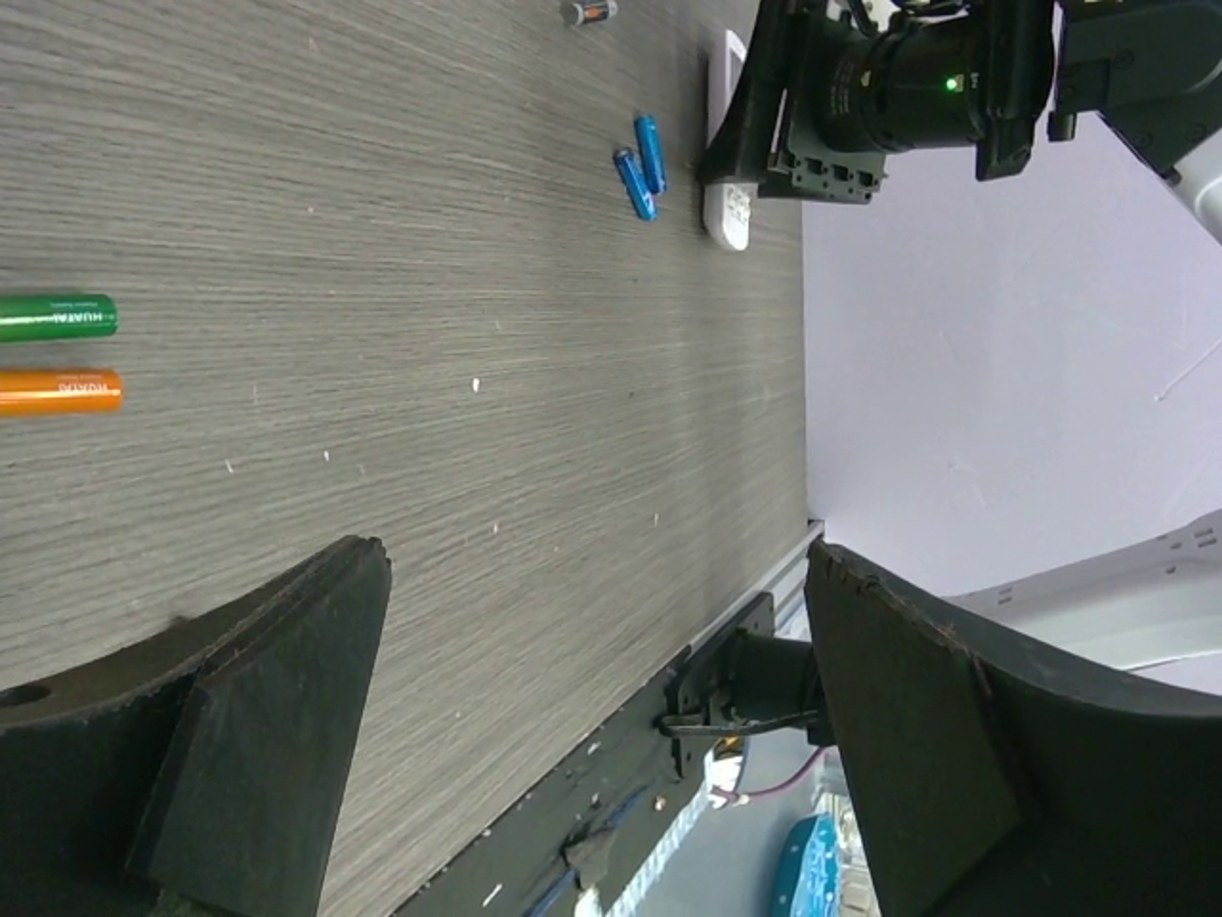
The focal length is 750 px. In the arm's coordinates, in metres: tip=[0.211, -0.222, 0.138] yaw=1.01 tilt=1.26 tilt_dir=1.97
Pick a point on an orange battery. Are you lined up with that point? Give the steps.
Orange battery: at (58, 392)
Spot straight below the gripper: (211, 532)
Gap right in the picture: about -0.044 m
Gap up in the picture: about 0.034 m
Picture right, in the arm's axes = (cos(yaw), sin(yaw)) = (cos(1.01), sin(1.01)) = (0.532, 0.847)
Picture up, in the arm's axes = (-sin(yaw), cos(yaw)) = (-0.847, 0.532)
Move = gap right * picture right + gap up * picture up = -0.044 * (0.532, 0.847) + 0.034 * (-0.847, 0.532) = (-0.052, -0.019) m
New position = tip + move = (0.211, -0.222) + (-0.052, -0.019) = (0.159, -0.241) m
Length of the move = sqrt((-0.052)^2 + (-0.019)^2) = 0.055 m
Lined up (within 0.02 m)? 0.055 >= 0.02, so no
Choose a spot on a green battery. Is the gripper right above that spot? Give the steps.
Green battery: at (54, 316)
Spot straight below the gripper: (211, 532)
Gap right in the picture: about -0.045 m
Gap up in the picture: about 0.052 m
Picture right, in the arm's axes = (cos(yaw), sin(yaw)) = (cos(1.01), sin(1.01)) = (0.532, 0.847)
Picture up, in the arm's axes = (-sin(yaw), cos(yaw)) = (-0.847, 0.532)
Move = gap right * picture right + gap up * picture up = -0.045 * (0.532, 0.847) + 0.052 * (-0.847, 0.532) = (-0.068, -0.010) m
New position = tip + move = (0.211, -0.222) + (-0.068, -0.010) = (0.143, -0.232) m
Length of the move = sqrt((-0.068)^2 + (-0.010)^2) = 0.069 m
Lined up (within 0.02 m)? 0.069 >= 0.02, so no
